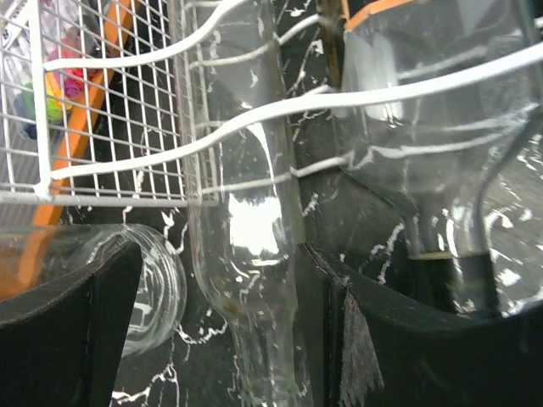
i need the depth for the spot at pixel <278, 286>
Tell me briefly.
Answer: 17.7 centimetres or so.
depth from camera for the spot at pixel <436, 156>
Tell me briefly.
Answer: Roughly 14.1 centimetres from the viewpoint.
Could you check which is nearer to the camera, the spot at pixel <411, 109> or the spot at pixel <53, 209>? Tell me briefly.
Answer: I'd say the spot at pixel <411, 109>.
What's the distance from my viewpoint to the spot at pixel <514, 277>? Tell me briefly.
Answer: It's 18.6 centimetres away.
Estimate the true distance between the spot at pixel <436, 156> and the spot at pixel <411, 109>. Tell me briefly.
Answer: approx 2.0 centimetres
